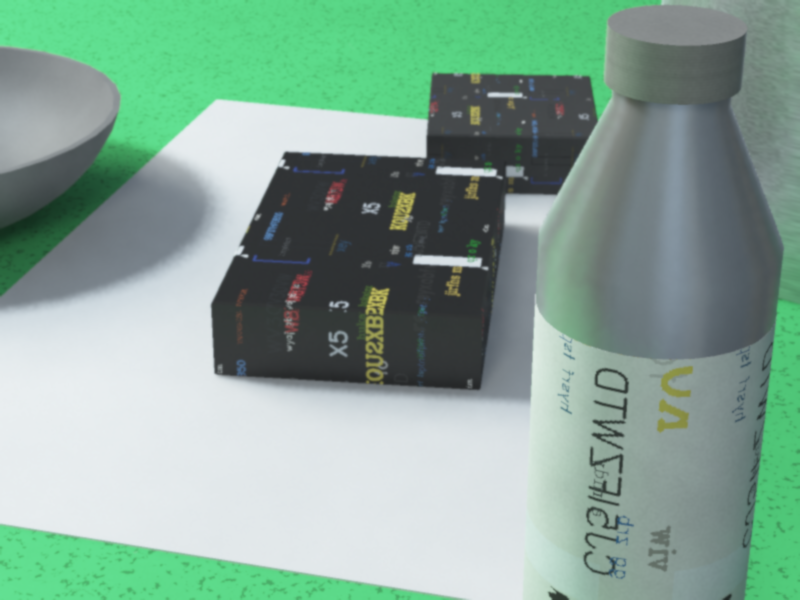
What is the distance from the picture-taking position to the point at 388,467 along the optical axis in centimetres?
51.8

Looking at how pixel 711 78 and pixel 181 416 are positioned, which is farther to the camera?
pixel 181 416

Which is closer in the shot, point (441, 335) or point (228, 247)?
point (441, 335)

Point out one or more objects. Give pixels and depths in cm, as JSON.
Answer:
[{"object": "box", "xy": [513, 124], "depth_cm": 71.3}]

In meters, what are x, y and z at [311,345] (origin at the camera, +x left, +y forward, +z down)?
(0.029, 0.561, 0.015)

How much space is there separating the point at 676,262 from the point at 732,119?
1.37 inches

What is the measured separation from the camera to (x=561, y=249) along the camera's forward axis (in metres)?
0.378

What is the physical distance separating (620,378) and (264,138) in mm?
420

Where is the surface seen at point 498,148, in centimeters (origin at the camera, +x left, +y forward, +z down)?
(-4.1, 70.4, -6.3)

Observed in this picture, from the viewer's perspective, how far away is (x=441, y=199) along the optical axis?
0.636 meters

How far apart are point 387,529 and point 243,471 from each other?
54mm

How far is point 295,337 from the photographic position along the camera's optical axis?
56.0cm

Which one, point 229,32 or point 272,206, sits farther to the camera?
point 229,32

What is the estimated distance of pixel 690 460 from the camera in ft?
1.261

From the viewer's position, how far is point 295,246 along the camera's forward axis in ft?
1.961

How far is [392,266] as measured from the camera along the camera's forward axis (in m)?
0.583

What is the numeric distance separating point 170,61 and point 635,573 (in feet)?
1.768

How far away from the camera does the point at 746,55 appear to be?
0.600 meters
